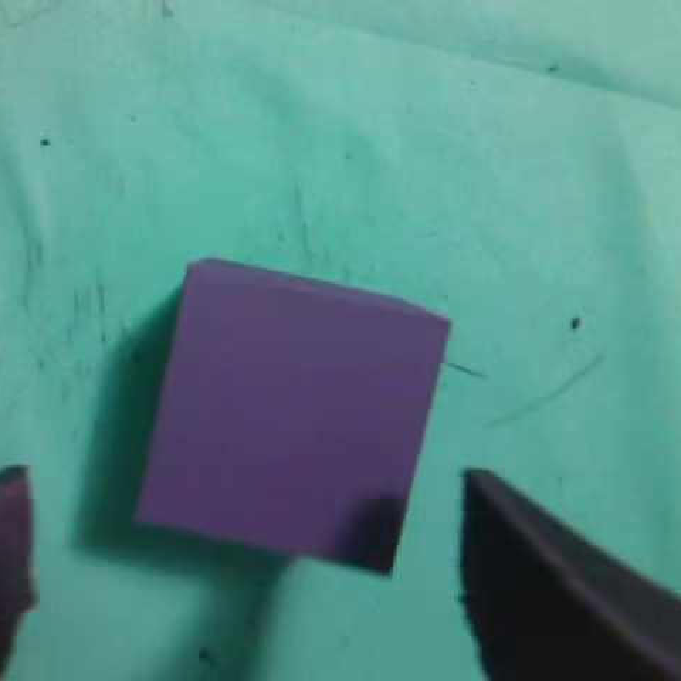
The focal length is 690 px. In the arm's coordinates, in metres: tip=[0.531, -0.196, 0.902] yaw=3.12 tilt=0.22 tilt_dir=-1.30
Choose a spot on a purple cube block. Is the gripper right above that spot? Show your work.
Purple cube block: at (298, 389)
Going straight down, the gripper lands at: (245, 418)
Gap right in the picture ≈ 0.011 m
Gap up in the picture ≈ 0.006 m
Picture right, in the arm's axes = (cos(yaw), sin(yaw)) = (cos(3.12), sin(3.12)) = (-1.000, 0.022)
Picture up, in the arm's axes = (-sin(yaw), cos(yaw)) = (-0.022, -1.000)
Move = gap right × picture right + gap up × picture up = 0.011 × (-1.000, 0.022) + 0.006 × (-0.022, -1.000) = (-0.011, -0.006) m
Target = tip + move = (0.531, -0.196) + (-0.011, -0.006) = (0.520, -0.202) m
Distance to move = √((-0.011)² + (-0.006)²) = 0.013 m
Lined up (within 0.02 m)? 0.013 < 0.02, so yes
